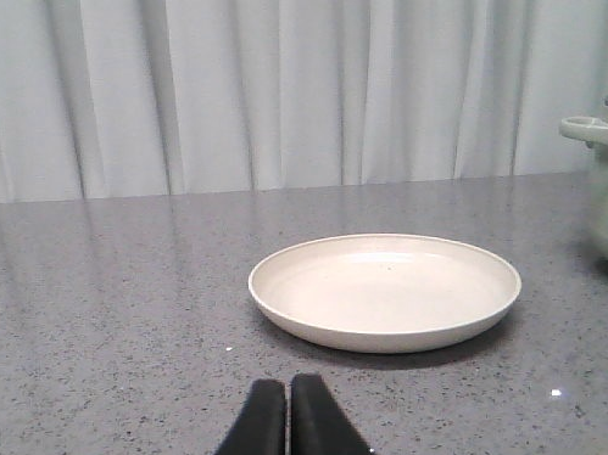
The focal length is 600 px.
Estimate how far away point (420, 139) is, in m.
0.862
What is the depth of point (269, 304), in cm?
45.3
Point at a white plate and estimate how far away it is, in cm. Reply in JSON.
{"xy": [367, 292], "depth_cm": 47.6}
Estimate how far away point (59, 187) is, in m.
0.876
